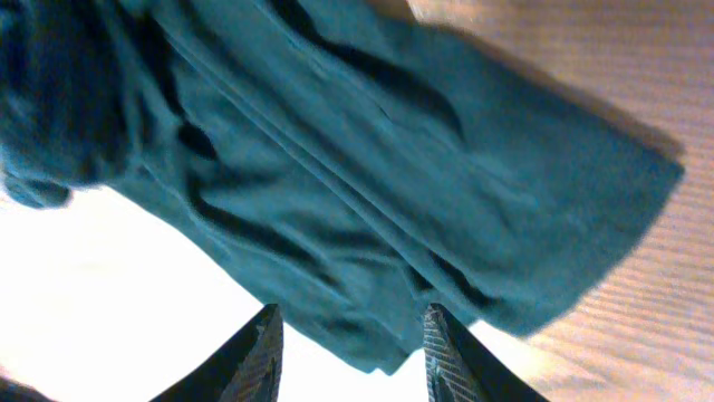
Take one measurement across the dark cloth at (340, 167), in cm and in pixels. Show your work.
Real size ≈ 23.7 cm
Edge pixels: (111, 47), (580, 294)
Size in the image = sqrt((580 - 111)^2 + (294 - 47)^2) = 530 px
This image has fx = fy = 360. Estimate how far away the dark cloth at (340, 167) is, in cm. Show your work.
Distance = focal length * real size / size in the image = 360 * 23.7 / 530 = 16.1 cm
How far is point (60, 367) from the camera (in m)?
0.312
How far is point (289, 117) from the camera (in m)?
0.157
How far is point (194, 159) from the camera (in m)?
0.177
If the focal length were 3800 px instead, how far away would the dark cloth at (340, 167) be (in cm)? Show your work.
Distance = focal length * real size / size in the image = 3800 * 23.7 / 530 = 169.9 cm
